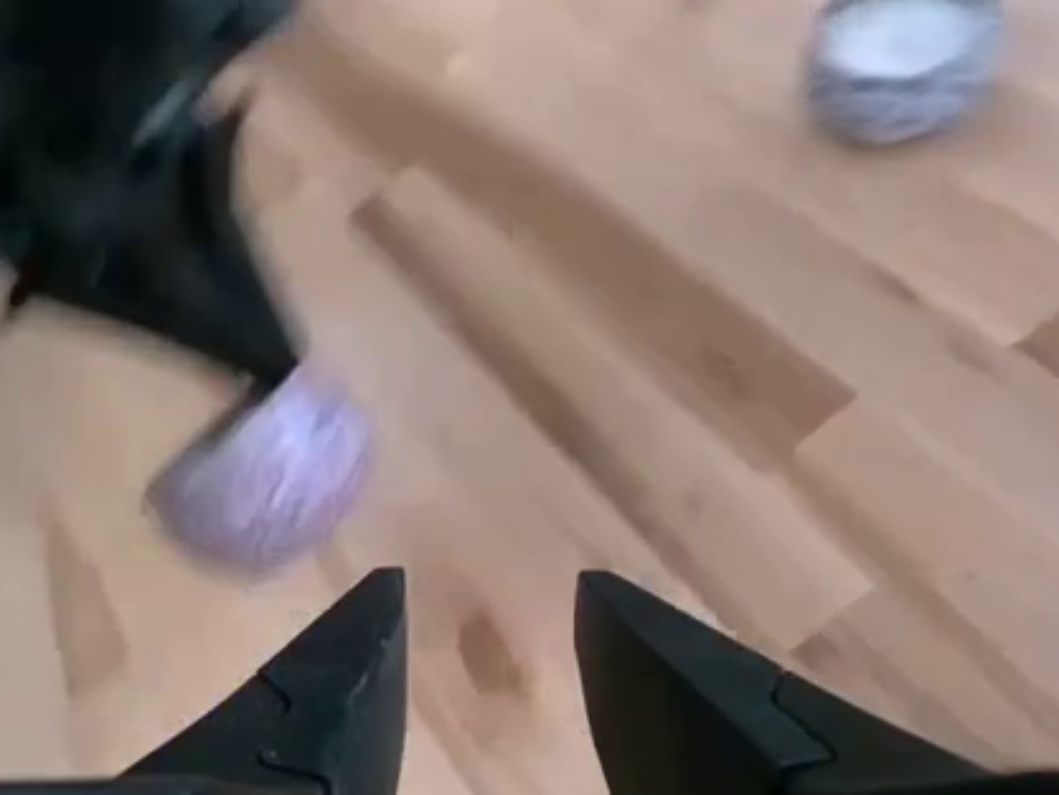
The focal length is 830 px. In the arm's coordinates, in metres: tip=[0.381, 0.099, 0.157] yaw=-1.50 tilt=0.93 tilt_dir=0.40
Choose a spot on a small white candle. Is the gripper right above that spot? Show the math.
Small white candle: at (895, 39)
Where the gripper would land: (689, 774)
Gap right in the picture: about 0.115 m
Gap up in the picture: about 0.247 m
Picture right, in the arm's axes = (cos(yaw), sin(yaw)) = (cos(-1.50), sin(-1.50)) = (0.071, -0.997)
Picture up, in the arm's axes = (-sin(yaw), cos(yaw)) = (0.997, 0.071)
Move = gap right * picture right + gap up * picture up = 0.115 * (0.071, -0.997) + 0.247 * (0.997, 0.071) = (0.254, -0.097) m
Target = tip + move = (0.381, 0.099) + (0.254, -0.097) = (0.635, 0.002) m
Distance to move = sqrt(0.254^2 + (-0.097)^2) = 0.272 m
Lined up (within 0.02 m)? 0.272 >= 0.02, so no
